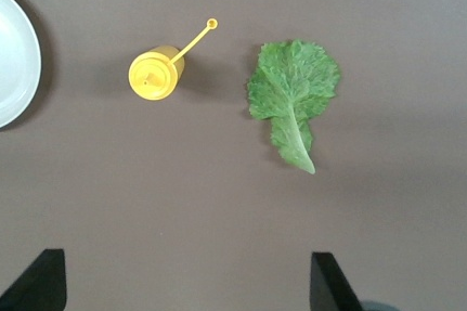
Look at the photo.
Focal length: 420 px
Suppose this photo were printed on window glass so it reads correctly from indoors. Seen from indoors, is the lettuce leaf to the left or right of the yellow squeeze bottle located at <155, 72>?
right

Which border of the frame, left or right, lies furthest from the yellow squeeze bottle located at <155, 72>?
right

